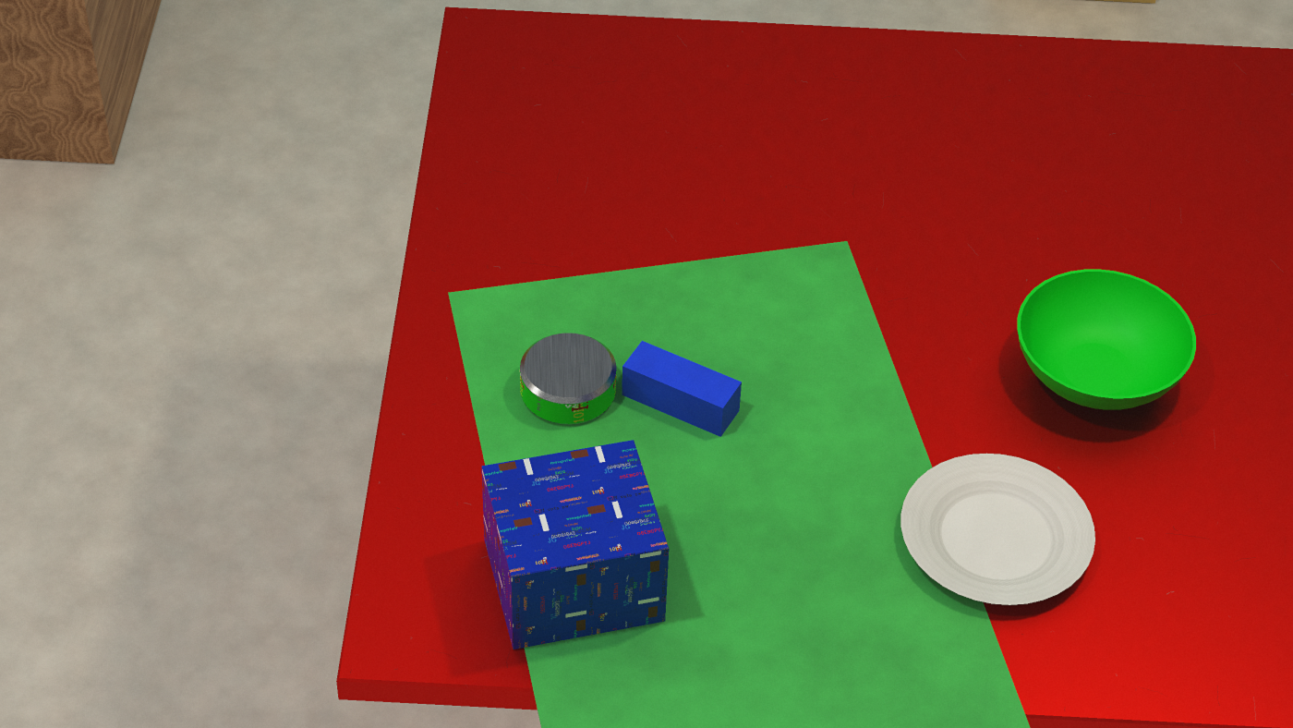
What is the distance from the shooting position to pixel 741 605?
2003 millimetres

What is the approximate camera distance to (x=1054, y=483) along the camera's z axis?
2.082 meters

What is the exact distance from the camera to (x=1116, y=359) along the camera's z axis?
219.9cm

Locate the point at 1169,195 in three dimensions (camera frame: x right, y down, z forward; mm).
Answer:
(507, -163, 2355)

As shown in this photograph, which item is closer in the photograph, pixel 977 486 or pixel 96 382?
pixel 977 486

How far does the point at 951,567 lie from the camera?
2024mm

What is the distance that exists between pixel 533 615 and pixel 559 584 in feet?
0.133

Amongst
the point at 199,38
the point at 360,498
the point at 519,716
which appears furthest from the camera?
the point at 199,38

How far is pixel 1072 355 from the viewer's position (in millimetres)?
2201

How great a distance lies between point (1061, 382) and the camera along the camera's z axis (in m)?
2.113

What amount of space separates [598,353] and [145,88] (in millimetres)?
1602

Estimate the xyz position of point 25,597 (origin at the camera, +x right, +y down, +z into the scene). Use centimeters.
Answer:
(-74.2, 27.9, 290.7)

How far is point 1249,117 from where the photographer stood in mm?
2435

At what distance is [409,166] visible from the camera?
11.279 ft

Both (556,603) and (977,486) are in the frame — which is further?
(977,486)

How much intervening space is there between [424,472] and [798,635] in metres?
0.357

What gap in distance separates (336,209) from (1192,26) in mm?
1334
